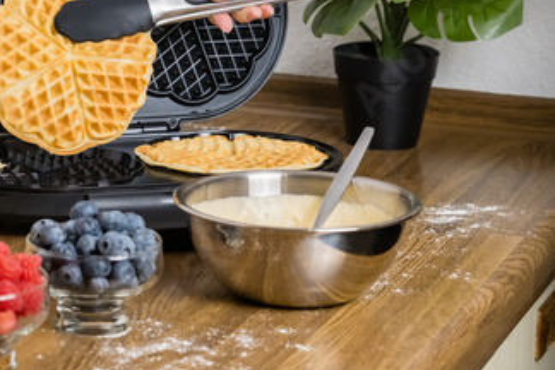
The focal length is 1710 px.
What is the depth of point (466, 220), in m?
1.625
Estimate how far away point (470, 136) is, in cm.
195.2
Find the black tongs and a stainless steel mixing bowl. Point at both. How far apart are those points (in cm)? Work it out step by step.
Black tongs: at (175, 5), depth ~ 151.1 cm
Stainless steel mixing bowl: at (295, 247), depth ~ 136.3 cm
Difference in the image plane ~ 22.0 cm
Depth difference = 151.1 - 136.3 = 14.8 cm
Total distance = sqrt(difference in the image plane**2 + depth difference**2) = sqrt(22.0**2 + 14.8**2) = 26.5 cm
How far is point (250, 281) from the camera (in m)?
1.389
